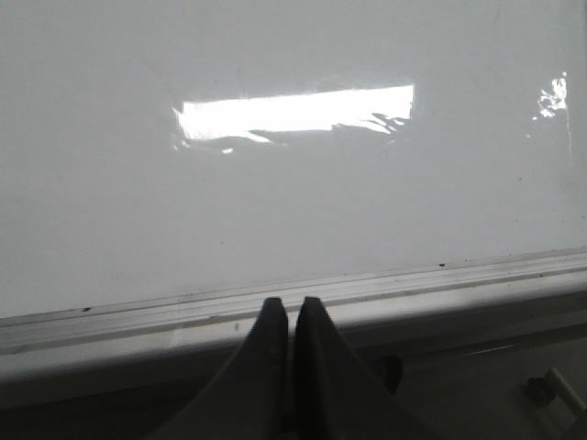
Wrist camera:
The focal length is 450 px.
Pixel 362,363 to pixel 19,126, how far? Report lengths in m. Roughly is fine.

0.17

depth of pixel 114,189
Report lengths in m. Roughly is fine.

0.18

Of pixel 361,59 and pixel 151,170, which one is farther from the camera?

pixel 361,59

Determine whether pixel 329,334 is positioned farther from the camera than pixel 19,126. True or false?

False

